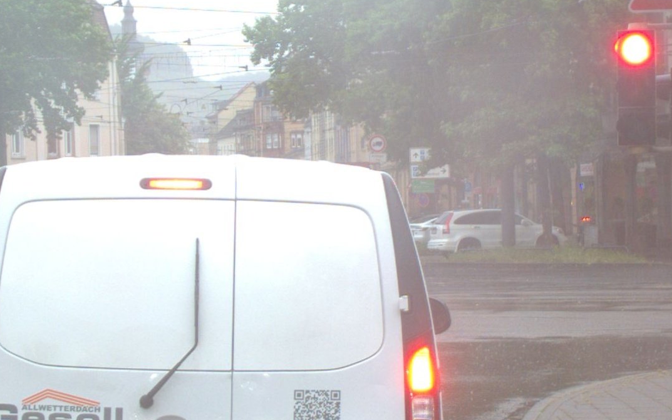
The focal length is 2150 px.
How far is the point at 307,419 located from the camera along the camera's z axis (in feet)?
22.4

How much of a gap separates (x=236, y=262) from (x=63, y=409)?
724 mm

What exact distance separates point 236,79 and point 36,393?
3.91ft

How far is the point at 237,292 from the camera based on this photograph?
22.4 ft

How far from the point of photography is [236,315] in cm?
684

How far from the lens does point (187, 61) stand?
6.79 meters

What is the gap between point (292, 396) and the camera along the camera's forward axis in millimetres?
6815

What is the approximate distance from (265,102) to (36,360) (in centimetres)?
111

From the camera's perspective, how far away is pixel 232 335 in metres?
6.81

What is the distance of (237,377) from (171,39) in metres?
1.10

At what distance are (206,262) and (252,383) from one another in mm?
411

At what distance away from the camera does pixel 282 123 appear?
6.93m

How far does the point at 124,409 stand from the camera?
6834 millimetres

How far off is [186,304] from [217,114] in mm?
609

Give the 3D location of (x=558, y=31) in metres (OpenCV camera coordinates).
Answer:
(6.36, -5.07, 61.79)

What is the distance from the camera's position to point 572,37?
61694 millimetres

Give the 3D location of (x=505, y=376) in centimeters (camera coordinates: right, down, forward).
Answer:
(54, 52, 679)

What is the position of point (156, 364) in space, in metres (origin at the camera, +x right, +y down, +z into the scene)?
(-0.57, 0.49, 6.84)
